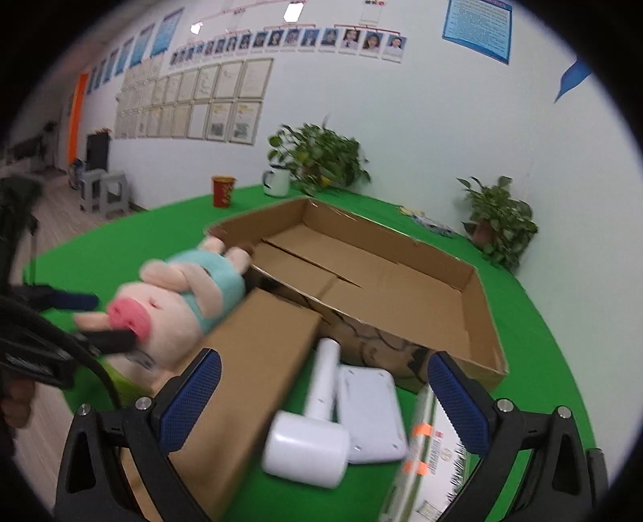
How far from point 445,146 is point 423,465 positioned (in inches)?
52.41

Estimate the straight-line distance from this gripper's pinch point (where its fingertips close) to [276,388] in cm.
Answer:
7.4

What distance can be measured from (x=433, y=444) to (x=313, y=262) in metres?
0.36

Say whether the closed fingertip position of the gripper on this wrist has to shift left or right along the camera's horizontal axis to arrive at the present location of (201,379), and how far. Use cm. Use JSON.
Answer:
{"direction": "left", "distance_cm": 5.0}

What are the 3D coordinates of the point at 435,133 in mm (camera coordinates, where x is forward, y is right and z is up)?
(1029, 579, 742)

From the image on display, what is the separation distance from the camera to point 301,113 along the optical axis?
1.25m

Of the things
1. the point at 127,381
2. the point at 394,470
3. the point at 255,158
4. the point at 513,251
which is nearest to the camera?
the point at 127,381

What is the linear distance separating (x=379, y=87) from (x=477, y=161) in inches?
25.46

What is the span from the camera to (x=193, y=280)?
8.01 inches

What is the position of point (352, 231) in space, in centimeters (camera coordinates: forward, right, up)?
(56.6, 6.7, 10.5)

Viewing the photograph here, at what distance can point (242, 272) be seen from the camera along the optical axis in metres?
0.27

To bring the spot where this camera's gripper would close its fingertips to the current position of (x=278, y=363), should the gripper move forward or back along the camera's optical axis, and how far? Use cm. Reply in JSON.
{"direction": "forward", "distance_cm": 6.3}

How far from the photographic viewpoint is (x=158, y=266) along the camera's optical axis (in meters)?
0.19

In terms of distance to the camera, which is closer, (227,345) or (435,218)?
(227,345)

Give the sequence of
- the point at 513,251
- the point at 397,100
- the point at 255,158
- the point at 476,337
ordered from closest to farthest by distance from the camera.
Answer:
the point at 476,337 < the point at 513,251 < the point at 397,100 < the point at 255,158

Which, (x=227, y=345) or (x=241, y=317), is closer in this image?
(x=227, y=345)

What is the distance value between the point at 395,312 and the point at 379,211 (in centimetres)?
73.3

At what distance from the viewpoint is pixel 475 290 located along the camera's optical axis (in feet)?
1.35

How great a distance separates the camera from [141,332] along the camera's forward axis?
0.476 ft

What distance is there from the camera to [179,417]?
65 millimetres

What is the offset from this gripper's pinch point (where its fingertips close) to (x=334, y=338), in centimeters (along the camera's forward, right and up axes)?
(12.6, 1.1, -2.8)

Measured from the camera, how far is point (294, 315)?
24.6cm

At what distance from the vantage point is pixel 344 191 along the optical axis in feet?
4.08

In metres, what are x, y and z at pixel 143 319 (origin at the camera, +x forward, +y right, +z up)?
(0.150, -0.136, -0.032)

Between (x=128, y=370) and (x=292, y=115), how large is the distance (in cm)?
154.8

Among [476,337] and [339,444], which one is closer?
[339,444]

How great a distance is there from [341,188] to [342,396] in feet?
4.02
